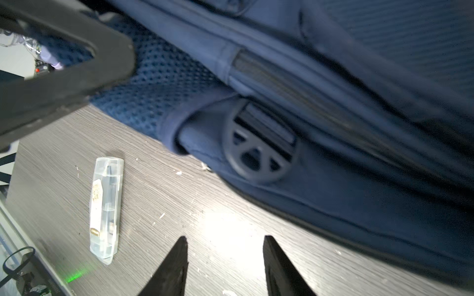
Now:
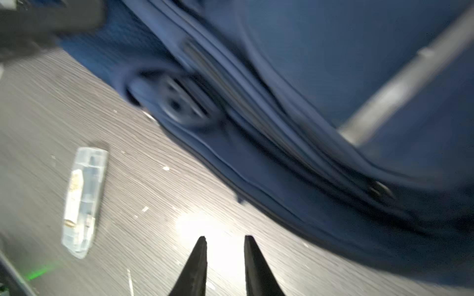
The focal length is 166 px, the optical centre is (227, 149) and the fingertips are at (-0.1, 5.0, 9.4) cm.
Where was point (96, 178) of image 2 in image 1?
[115, 187]
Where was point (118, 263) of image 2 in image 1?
[141, 269]
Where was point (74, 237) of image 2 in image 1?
[100, 245]
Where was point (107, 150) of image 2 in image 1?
[122, 158]
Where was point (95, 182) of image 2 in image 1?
[114, 191]
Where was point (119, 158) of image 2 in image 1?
[134, 165]
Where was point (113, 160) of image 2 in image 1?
[128, 167]
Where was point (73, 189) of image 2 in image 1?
[94, 198]
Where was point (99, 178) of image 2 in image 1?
[118, 187]
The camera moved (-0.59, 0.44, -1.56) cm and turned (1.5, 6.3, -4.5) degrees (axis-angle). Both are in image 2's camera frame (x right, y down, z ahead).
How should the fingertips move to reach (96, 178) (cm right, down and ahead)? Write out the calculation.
Match in image 1: (115, 187)
Lens distortion: small
Corrected for the turn = (115, 187) rotated by (-1.5, -6.3, 4.5) degrees = (82, 185)
Shift in x = 82 - 96 = -14 px
Pixels from centre = 82 - 227 = -145 px
Depth = (focal length · move right - pixels from centre · move ahead) / shift = (166 · (-0.59) - (-145) · (-1.56)) / (-14) = (-97.94 - 226.2) / (-14) = -324.14 / (-14) = 23.2 cm
Right of the camera ≈ -18.2 cm
Down from the camera ≈ 3.8 cm
Offset = (right, down, depth) - fingertips = (-18.2, 3.8, 23.2) - (-0.1, 5.0, 9.4) = (-18.1, -1.2, 13.8) cm
Between the fingers? no
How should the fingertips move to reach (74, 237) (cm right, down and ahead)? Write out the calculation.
Match in image 1: (100, 245)
Lens distortion: small
Corrected for the turn = (100, 245) rotated by (-1.5, -6.3, 4.5) degrees = (57, 249)
Shift in x = 57 - 74 = -17 px
Pixels from centre = 57 - 227 = -170 px
Depth = (focal length · move right - pixels from centre · move ahead) / shift = (166 · (-0.59) - (-170) · (-1.56)) / (-17) = (-97.94 - 265.2) / (-17) = -363.14 / (-17) = 21.4 cm
Right of the camera ≈ -19.7 cm
Down from the camera ≈ 10.7 cm
Offset = (right, down, depth) - fingertips = (-19.7, 10.7, 21.4) - (-0.1, 5.0, 9.4) = (-19.6, 5.7, 12.0) cm
Between the fingers? no
